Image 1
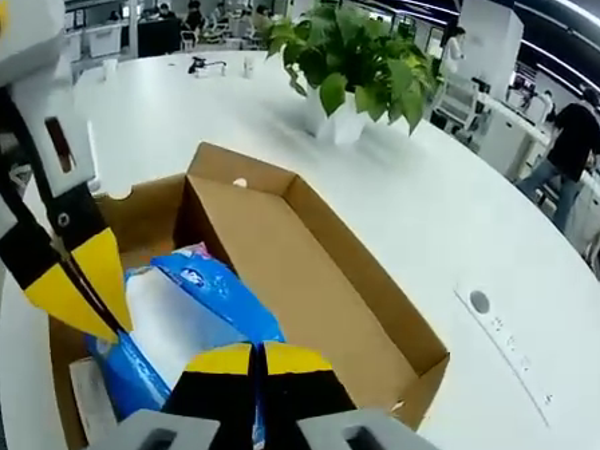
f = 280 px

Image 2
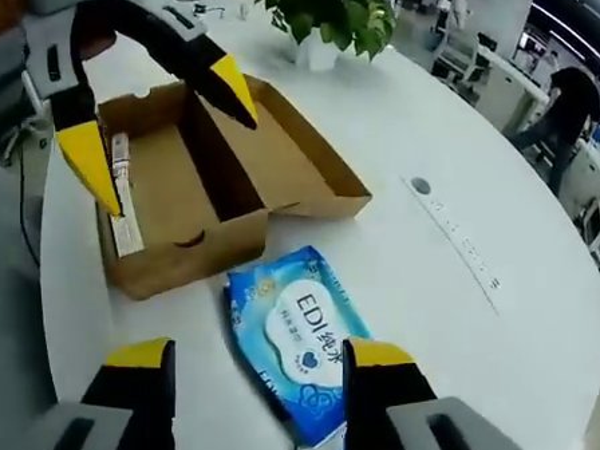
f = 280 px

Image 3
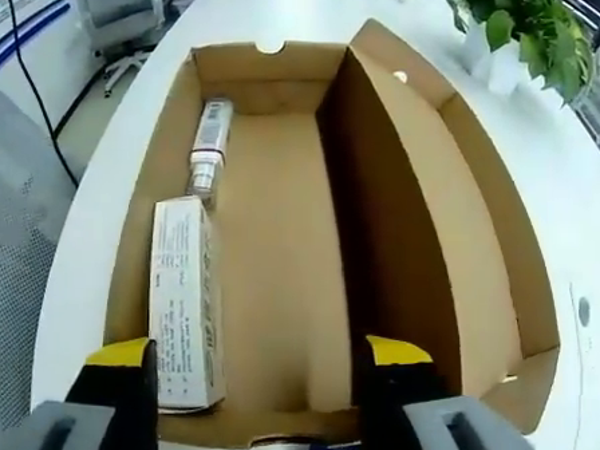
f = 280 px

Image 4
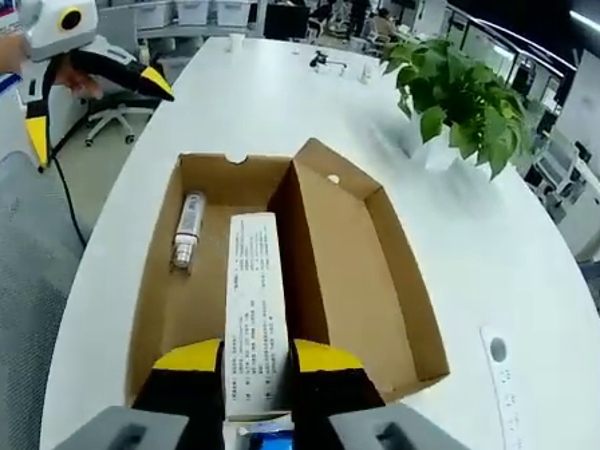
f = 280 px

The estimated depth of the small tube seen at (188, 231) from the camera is 32.4 centimeters.
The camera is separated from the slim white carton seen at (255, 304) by 12.8 centimeters.
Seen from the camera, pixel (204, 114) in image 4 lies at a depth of 59.3 centimeters.
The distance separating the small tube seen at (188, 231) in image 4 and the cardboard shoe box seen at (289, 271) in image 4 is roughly 13.2 centimeters.
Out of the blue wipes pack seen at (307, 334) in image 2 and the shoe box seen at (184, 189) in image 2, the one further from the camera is the shoe box.
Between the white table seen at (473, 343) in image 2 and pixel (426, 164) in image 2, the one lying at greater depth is pixel (426, 164) in image 2.
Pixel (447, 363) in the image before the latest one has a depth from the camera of 10.7 centimeters.
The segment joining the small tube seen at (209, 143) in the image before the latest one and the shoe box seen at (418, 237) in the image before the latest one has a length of 17.9 centimeters.
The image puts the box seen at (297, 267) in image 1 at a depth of 26.9 centimeters.
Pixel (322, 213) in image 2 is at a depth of 31.4 centimeters.
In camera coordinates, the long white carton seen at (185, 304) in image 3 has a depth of 12.5 centimeters.
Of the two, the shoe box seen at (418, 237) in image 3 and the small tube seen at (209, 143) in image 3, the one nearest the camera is the shoe box.
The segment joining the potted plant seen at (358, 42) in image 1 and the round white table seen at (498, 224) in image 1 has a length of 46.9 centimeters.
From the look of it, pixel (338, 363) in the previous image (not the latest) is 17.5 centimeters from the camera.
